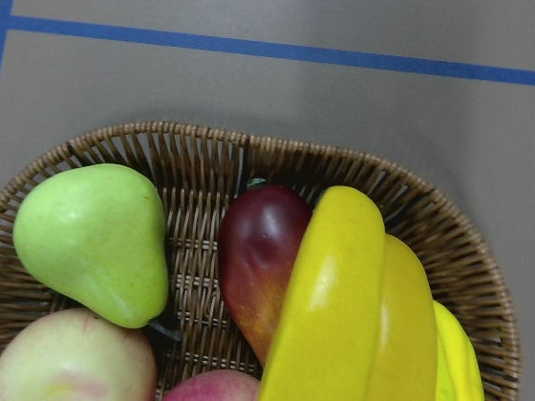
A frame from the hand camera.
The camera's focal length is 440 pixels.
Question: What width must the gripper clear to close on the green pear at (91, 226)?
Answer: 69 mm

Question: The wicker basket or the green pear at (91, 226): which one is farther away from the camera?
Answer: the wicker basket

